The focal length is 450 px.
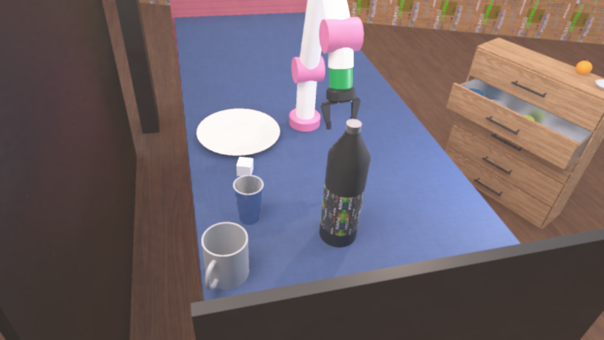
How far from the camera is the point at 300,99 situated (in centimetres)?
135.1

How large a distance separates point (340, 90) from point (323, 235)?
33.7 centimetres

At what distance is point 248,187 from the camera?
1072 mm

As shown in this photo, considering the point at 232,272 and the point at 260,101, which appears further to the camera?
the point at 260,101

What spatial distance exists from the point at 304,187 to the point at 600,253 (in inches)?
26.45

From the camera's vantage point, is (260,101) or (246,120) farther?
(260,101)

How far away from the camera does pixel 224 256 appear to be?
867 mm

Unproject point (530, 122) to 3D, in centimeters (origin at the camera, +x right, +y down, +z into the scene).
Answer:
(97.8, -20.3, 192.3)

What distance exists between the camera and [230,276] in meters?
0.908

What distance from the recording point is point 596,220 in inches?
90.42

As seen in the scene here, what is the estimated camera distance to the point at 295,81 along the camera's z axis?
131.0 centimetres

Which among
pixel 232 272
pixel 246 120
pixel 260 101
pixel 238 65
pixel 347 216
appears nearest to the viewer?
pixel 232 272

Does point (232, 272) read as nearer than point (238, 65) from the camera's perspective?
Yes

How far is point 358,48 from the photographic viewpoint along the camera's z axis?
1.012 m

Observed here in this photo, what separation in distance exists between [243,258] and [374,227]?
350mm

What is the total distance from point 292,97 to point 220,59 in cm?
39.1

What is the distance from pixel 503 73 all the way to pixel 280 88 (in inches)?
44.00

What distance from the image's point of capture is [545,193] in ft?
6.976

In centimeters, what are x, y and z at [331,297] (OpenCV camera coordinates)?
(4.0, 17.4, 61.4)

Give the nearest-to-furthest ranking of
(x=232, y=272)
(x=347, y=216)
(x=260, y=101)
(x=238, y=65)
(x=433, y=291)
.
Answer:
(x=433, y=291)
(x=232, y=272)
(x=347, y=216)
(x=260, y=101)
(x=238, y=65)

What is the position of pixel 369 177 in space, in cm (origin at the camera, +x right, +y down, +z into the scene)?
(18.7, 2.1, 123.9)

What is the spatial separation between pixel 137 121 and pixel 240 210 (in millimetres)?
1967

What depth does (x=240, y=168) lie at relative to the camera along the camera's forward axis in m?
1.198
